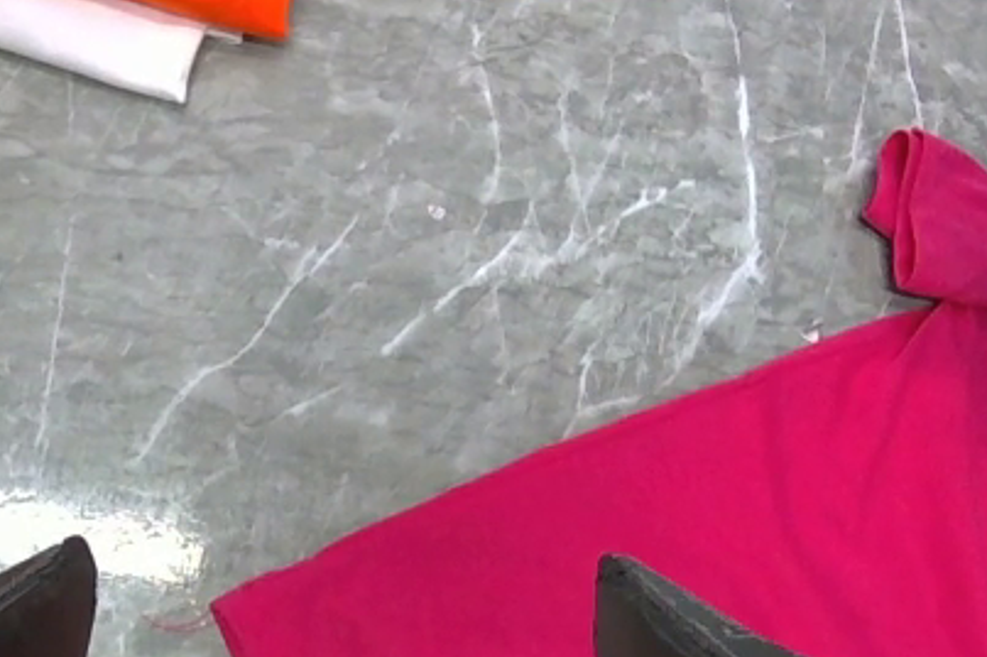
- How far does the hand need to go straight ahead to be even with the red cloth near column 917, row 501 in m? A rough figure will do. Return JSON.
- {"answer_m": 0.17}
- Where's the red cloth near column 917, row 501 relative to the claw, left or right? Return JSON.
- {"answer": "right"}
